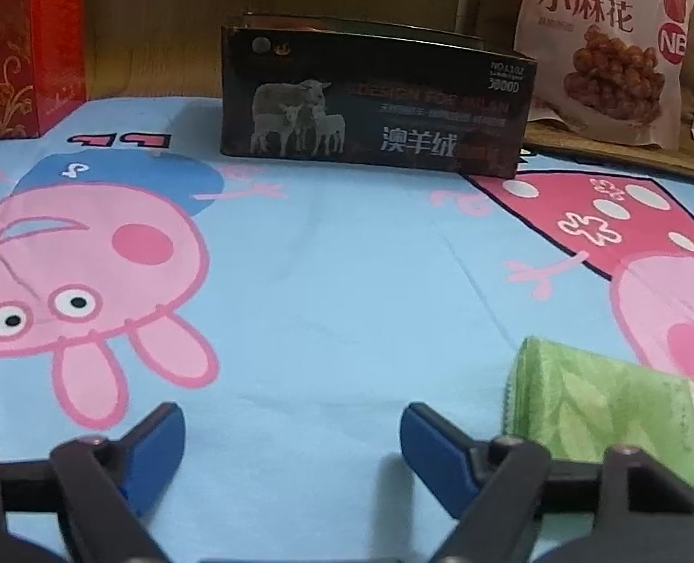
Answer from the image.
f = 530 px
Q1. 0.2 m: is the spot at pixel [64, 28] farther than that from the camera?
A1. Yes.

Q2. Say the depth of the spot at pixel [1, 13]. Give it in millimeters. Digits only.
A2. 282

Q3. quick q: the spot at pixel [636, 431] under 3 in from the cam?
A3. No.

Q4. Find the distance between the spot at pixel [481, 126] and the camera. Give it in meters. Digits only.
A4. 0.332

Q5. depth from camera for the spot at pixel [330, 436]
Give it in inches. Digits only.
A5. 6.4

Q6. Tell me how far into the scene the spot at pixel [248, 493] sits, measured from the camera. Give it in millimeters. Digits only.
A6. 142

